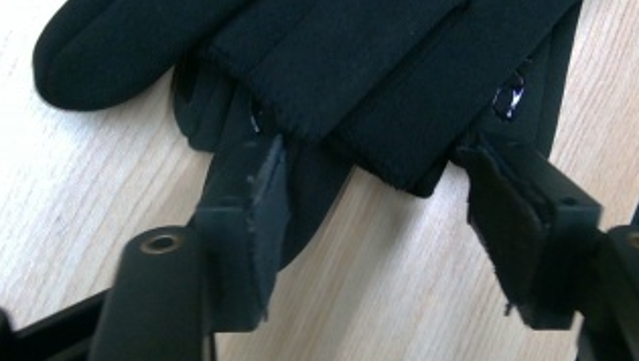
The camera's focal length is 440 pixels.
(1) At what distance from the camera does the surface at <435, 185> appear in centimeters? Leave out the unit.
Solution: 11.6
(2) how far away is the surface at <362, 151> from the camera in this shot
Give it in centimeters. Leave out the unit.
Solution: 10.4
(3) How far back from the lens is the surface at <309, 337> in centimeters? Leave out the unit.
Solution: 12.1
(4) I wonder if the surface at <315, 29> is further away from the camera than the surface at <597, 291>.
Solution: yes
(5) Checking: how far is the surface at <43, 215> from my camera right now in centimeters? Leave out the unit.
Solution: 10.9
